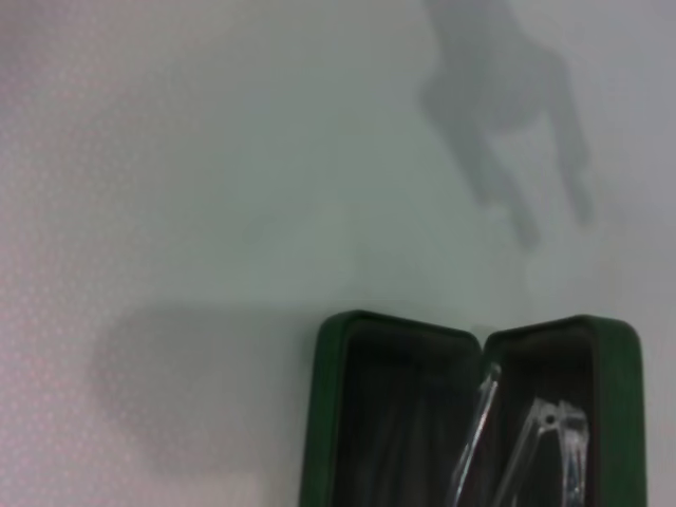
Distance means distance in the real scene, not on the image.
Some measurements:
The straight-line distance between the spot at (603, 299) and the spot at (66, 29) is 25.2 centimeters.
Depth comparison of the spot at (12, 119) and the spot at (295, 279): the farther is the spot at (295, 279).
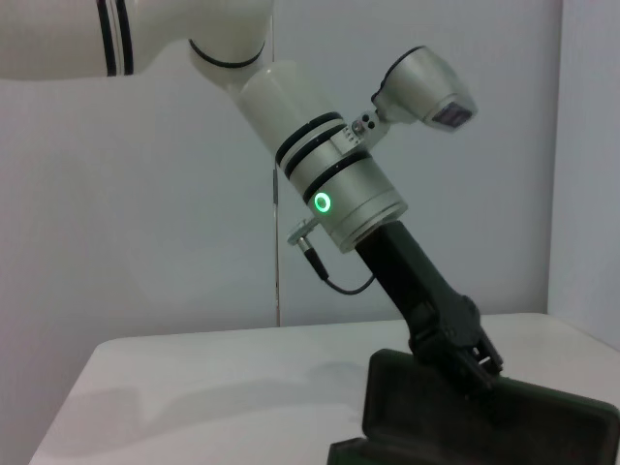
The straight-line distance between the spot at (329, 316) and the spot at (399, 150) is 23.5 centimeters.
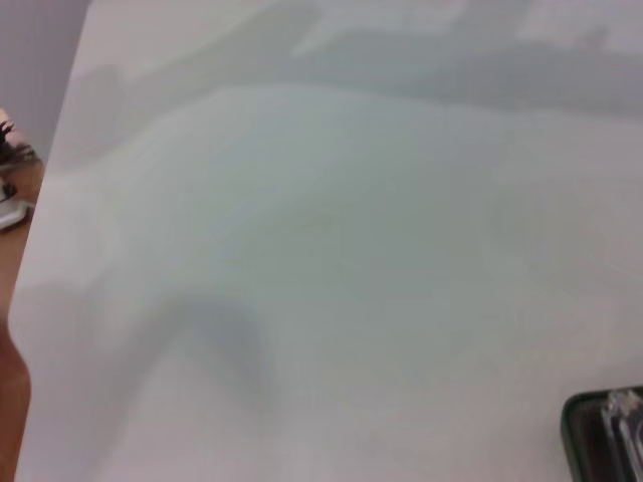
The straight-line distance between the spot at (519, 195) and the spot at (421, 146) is 6.1 centimeters.
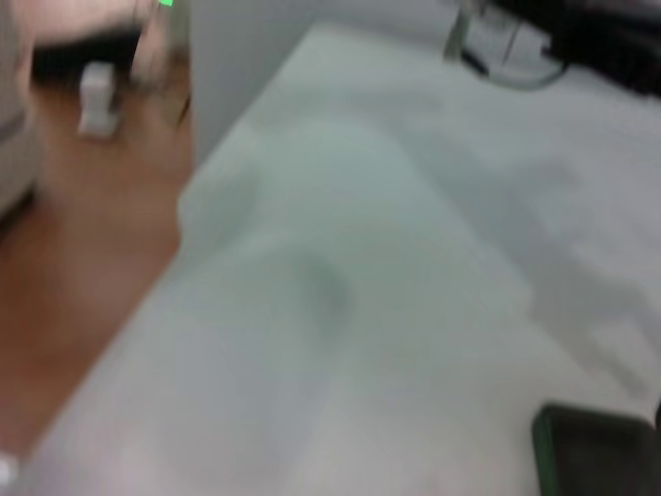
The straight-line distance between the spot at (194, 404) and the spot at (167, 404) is 1.3 centimeters.
